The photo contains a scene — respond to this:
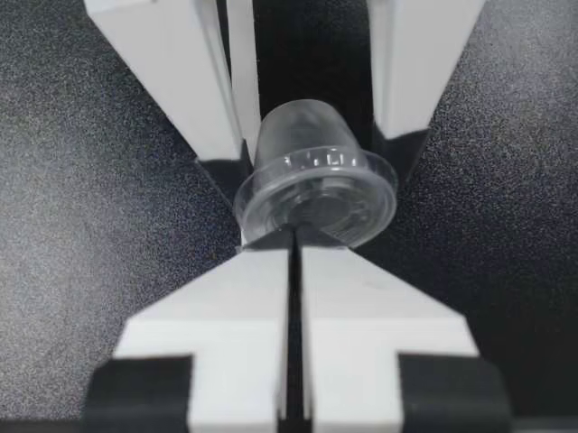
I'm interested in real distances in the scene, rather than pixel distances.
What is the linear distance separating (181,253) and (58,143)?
0.058 metres

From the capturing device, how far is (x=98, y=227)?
188 millimetres

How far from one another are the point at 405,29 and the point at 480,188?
0.306 ft

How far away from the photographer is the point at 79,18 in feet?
0.670

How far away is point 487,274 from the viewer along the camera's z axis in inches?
7.10

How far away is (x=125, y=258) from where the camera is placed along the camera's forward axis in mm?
186

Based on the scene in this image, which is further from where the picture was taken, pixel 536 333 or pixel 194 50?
pixel 536 333

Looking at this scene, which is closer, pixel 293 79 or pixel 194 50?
pixel 194 50

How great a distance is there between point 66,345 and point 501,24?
179 millimetres

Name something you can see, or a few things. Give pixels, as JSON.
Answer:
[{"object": "lid", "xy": [316, 203]}]

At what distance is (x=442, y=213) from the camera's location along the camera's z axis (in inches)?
7.26

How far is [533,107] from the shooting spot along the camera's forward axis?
190 millimetres

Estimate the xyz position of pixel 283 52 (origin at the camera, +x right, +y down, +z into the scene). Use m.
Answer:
(-0.001, -0.060, 0.199)

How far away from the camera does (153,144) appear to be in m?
0.193

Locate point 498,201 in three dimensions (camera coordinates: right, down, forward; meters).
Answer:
(0.068, -0.008, 0.185)

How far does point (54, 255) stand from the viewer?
0.612 feet
